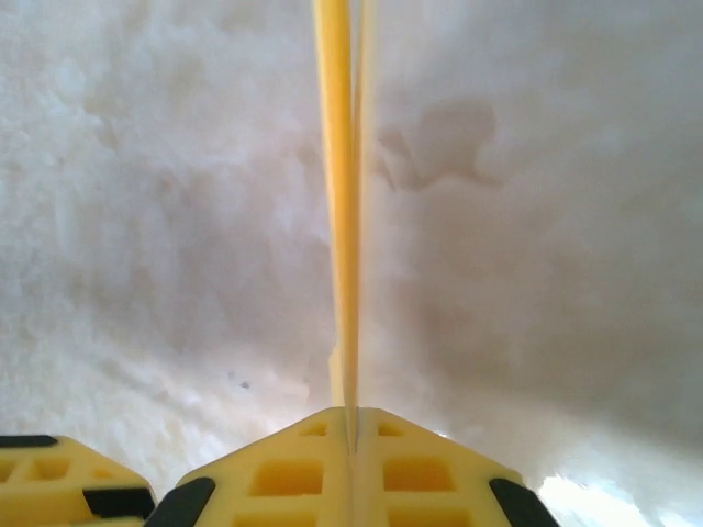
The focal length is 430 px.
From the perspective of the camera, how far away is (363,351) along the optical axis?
0.16 metres

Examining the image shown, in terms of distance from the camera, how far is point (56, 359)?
30.3cm

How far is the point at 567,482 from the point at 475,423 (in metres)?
0.03

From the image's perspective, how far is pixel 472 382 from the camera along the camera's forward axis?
0.13m

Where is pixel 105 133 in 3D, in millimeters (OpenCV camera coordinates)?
(-145, -79, 252)

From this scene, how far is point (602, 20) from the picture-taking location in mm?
111

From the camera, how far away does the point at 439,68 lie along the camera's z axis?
0.447 feet

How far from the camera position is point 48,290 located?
30.5 centimetres

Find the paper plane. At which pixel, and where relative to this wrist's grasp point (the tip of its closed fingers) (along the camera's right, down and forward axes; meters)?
(335, 165), offset (-0.007, -0.074, 0.069)

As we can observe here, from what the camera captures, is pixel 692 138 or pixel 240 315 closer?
pixel 692 138

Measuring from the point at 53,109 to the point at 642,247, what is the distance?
346 mm

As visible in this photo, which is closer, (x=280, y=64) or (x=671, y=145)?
(x=671, y=145)

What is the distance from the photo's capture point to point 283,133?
0.17 metres

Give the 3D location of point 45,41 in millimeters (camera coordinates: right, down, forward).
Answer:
(-209, -155, 292)

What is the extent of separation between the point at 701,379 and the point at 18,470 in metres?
0.18

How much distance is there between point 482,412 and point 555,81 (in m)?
0.10

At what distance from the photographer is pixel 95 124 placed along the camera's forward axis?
259 millimetres

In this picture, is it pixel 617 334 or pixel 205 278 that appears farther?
pixel 205 278
